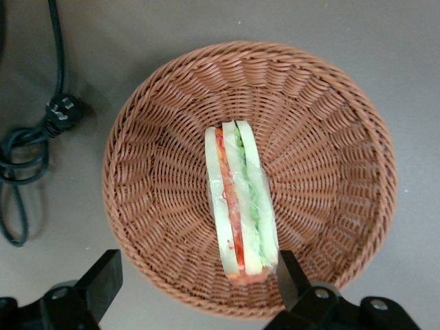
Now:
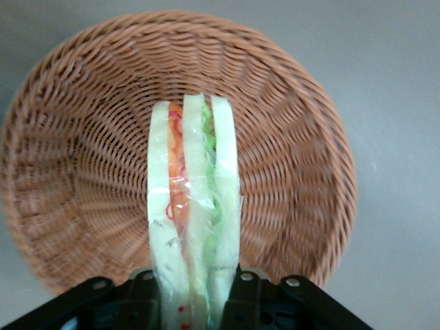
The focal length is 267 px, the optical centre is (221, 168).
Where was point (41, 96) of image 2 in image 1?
[157, 92]
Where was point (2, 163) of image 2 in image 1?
[113, 140]
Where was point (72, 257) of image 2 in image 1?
[141, 225]
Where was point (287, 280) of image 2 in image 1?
on the gripper
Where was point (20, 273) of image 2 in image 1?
[84, 233]
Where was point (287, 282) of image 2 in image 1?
on the gripper
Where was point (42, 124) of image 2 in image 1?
[149, 113]
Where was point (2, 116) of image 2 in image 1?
[104, 99]
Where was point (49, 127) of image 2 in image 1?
[152, 116]
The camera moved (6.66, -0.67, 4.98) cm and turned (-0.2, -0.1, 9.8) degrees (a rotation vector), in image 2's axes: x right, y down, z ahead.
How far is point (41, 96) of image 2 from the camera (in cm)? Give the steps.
In image 1: (157, 92)
Lens distortion: small
Corrected for the turn = (157, 92) rotated by (0.2, 0.1, -9.8) degrees = (145, 103)
Shift in x = 145 - 41 = 104 px
Pixels from centre = 145 - 221 = -76 px
Depth = (focal length * move right - pixels from centre * move ahead) / shift = (267 * 6.66 - (-76) * 4.98) / 104 = (1778.22 - (-378.48)) / 104 = 2156.7 / 104 = 20.7 cm
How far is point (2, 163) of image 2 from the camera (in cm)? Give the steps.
In image 1: (113, 140)
Lens distortion: small
Corrected for the turn = (113, 140) rotated by (0.2, 0.1, -9.8) degrees = (110, 158)
Shift in x = 110 - 2 = 108 px
Pixels from centre = 110 - 221 = -111 px
Depth = (focal length * move right - pixels from centre * move ahead) / shift = (267 * 6.66 - (-111) * 4.98) / 108 = (1778.22 - (-552.78)) / 108 = 2331 / 108 = 21.6 cm
